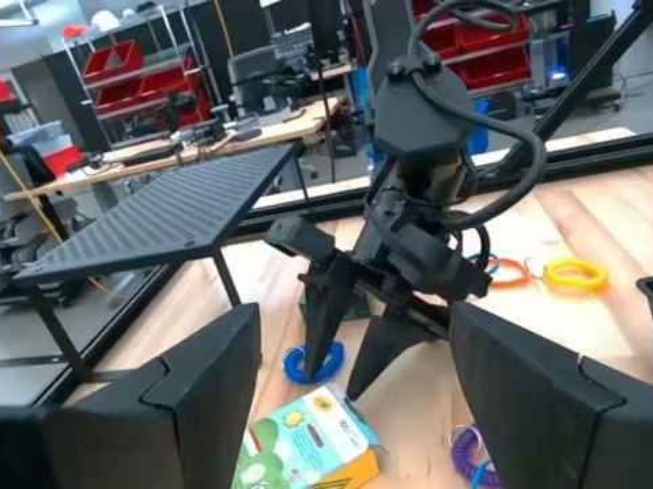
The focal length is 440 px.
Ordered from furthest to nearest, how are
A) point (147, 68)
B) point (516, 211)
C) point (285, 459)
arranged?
1. point (147, 68)
2. point (516, 211)
3. point (285, 459)

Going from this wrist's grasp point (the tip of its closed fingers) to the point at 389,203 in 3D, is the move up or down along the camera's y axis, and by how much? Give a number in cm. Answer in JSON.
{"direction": "up", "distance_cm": 5.1}

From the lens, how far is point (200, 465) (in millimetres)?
68

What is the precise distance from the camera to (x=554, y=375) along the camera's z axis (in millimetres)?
68

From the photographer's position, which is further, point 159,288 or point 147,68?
point 147,68

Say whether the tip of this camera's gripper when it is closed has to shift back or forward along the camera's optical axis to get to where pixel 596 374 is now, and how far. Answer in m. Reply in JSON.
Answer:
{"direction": "back", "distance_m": 0.041}

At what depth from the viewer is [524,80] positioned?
3.70 meters

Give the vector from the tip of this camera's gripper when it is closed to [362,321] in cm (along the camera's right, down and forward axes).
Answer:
(2.8, 5.8, 33.6)

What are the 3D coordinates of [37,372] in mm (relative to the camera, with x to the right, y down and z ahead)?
(-1396, 620, 2073)

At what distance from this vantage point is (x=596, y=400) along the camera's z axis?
0.06 metres

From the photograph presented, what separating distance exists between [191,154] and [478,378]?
2025 millimetres

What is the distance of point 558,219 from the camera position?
0.53 metres

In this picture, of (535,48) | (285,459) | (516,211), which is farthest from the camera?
(535,48)

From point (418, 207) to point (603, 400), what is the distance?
0.27 meters

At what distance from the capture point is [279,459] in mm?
286

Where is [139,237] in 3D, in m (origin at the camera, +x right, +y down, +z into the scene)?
(-0.183, -0.007, 0.426)

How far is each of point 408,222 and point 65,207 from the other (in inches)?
115.26

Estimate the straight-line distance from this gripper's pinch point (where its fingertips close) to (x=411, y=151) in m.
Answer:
0.18

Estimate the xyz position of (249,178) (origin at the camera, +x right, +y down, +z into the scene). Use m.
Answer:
(-0.091, -0.078, 0.518)

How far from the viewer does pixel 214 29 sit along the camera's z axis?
370.4 cm

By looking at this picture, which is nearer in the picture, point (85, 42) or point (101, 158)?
point (101, 158)

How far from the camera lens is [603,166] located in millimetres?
609

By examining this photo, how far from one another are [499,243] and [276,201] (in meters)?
0.41

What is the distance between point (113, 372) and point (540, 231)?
19.82 inches

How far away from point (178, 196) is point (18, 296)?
9.103 feet

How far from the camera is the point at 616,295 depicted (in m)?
0.39

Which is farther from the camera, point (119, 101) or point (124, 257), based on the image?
point (119, 101)
